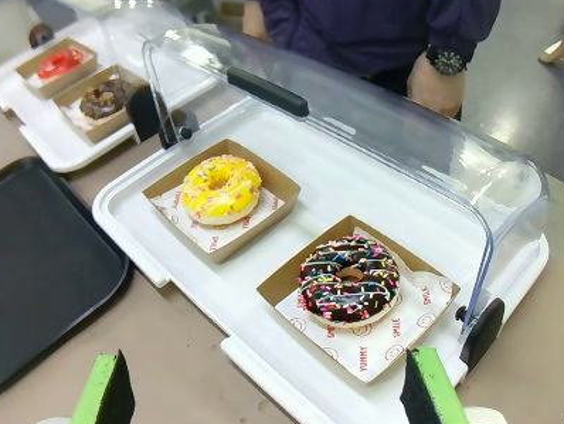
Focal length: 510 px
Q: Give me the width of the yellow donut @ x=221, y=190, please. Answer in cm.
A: 8.9 cm.
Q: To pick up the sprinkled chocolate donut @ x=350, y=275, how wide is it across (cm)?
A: 9.1 cm.
